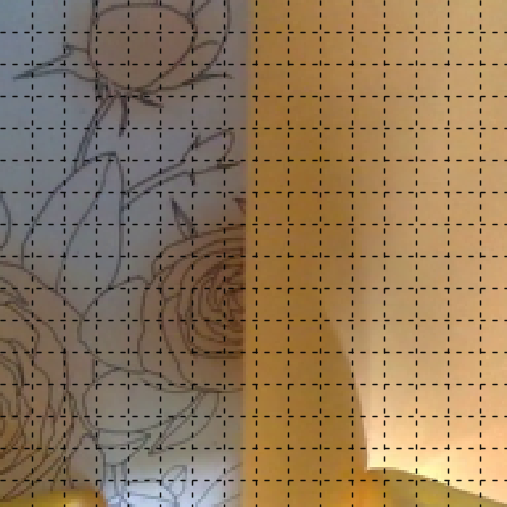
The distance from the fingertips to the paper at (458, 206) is six centimetres.
